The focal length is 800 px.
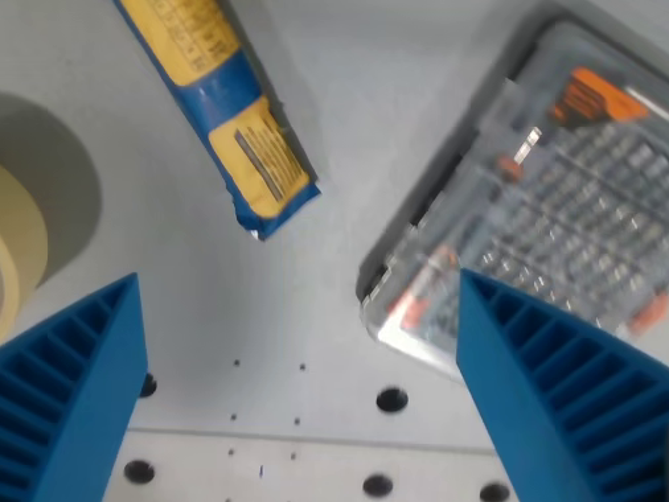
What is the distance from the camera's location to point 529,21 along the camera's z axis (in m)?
0.372

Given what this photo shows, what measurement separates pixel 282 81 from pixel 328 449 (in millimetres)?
213

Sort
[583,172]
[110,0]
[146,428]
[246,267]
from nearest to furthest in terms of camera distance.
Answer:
[110,0] < [583,172] < [246,267] < [146,428]

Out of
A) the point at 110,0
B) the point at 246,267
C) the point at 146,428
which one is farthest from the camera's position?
the point at 146,428

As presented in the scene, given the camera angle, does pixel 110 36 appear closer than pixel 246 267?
Yes

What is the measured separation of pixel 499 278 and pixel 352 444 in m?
0.135

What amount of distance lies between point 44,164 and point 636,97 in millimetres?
276

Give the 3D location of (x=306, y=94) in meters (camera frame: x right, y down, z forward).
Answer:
(-0.013, -0.074, 0.379)

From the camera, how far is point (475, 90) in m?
0.382

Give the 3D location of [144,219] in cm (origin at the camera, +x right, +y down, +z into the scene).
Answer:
(-9.5, -1.6, 39.9)

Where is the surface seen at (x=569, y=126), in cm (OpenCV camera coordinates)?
(10.6, -5.6, 37.1)

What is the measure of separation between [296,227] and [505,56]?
12.8cm

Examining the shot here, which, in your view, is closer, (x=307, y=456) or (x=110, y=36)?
(x=110, y=36)

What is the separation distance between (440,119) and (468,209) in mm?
45

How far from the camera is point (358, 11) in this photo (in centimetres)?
36.6

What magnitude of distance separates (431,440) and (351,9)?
24.2 centimetres

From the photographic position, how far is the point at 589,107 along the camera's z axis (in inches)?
14.44

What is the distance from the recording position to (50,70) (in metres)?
0.369

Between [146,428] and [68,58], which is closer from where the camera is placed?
[68,58]

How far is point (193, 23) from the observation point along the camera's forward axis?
334mm

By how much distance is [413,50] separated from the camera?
0.374m

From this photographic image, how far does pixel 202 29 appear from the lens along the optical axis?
0.336 m

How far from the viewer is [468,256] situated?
39.5 cm
